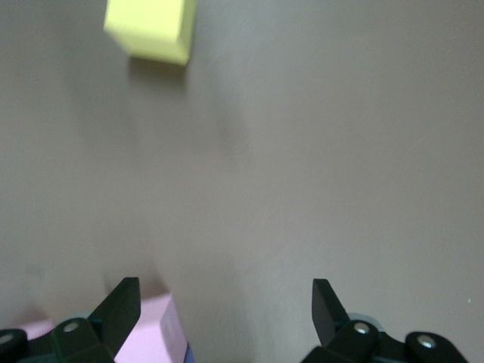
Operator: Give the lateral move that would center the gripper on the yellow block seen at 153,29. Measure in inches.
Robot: left by 2.6 inches
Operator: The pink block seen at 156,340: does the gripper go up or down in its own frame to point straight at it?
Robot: down
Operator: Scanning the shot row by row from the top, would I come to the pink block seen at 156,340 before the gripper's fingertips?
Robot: no
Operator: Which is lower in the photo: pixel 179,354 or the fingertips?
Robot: pixel 179,354
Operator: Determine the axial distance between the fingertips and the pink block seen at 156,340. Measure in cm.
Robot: ~9.2 centimeters
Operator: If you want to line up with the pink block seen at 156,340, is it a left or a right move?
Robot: left
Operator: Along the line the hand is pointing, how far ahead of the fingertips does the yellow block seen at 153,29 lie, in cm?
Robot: ~9.4 centimeters
